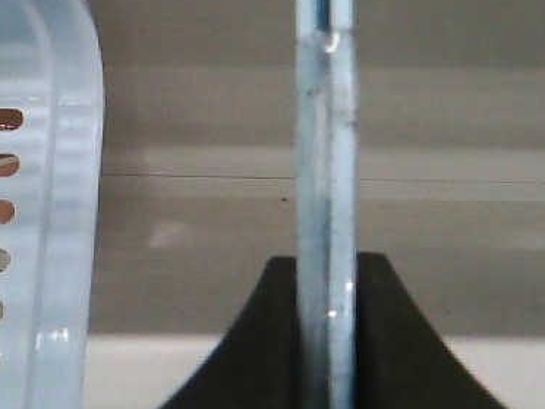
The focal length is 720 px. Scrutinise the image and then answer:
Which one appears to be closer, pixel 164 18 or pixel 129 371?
pixel 129 371

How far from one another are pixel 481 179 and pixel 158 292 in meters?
0.277

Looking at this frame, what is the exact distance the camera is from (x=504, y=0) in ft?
1.612

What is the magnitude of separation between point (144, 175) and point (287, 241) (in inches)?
5.67

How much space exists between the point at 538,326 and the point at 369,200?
0.190m

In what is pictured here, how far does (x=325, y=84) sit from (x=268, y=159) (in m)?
0.487

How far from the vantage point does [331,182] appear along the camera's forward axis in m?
0.104

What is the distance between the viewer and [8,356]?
249 mm

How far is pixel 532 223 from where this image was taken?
586 millimetres

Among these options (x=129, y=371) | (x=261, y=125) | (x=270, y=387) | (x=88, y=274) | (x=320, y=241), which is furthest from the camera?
(x=261, y=125)

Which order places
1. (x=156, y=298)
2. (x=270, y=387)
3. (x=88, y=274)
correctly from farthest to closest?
(x=156, y=298)
(x=88, y=274)
(x=270, y=387)

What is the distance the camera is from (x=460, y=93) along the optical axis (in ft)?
1.760

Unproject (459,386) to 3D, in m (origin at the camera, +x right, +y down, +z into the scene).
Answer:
(0.021, 0.020, 0.081)

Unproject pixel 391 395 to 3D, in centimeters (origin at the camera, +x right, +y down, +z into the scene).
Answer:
(1.3, 2.1, 8.0)

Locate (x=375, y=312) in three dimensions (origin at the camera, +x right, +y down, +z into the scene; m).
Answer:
(0.014, 0.014, 0.097)

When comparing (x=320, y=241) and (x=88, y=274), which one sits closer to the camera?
(x=320, y=241)

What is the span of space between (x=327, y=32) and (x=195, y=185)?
516mm

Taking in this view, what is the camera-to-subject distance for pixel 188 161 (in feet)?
1.974

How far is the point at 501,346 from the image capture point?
1.488 feet

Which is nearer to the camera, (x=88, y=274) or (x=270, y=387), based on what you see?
(x=270, y=387)

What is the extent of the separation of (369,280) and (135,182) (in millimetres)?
540

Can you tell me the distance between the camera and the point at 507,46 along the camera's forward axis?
19.98 inches

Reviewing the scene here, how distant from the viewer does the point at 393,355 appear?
87 millimetres
